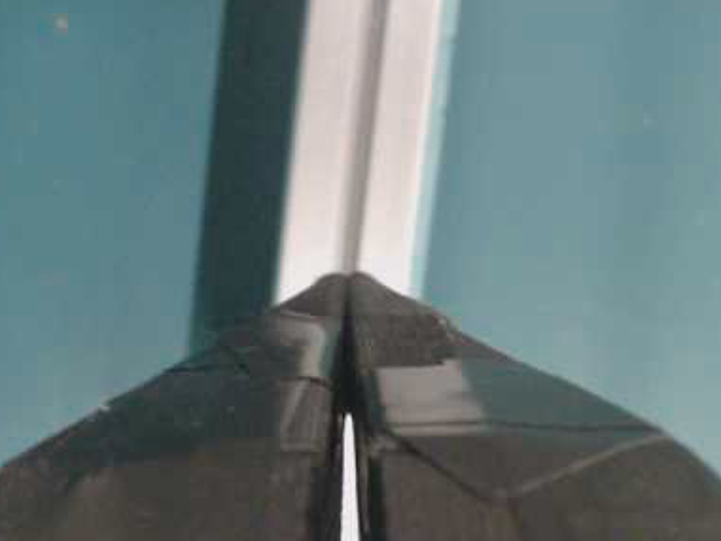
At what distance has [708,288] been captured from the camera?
1.108 feet

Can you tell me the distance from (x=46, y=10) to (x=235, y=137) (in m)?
0.061

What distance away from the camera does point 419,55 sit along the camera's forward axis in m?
0.294

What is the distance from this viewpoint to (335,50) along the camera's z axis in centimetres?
29.4

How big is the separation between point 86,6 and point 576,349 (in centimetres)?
16.3

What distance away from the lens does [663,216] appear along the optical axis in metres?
0.335

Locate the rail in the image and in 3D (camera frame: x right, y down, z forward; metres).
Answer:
[375, 27], at (0.004, -0.060, 0.294)

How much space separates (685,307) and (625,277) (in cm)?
1.9

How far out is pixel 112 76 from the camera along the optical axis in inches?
12.69

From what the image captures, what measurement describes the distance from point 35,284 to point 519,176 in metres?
0.135

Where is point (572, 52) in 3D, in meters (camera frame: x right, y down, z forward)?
(0.058, -0.060, 0.329)

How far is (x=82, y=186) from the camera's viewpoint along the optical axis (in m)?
0.324

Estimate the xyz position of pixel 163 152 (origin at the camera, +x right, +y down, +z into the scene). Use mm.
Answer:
(-53, -32, 325)

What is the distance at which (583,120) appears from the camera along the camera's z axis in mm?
331

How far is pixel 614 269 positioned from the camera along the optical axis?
0.336 m
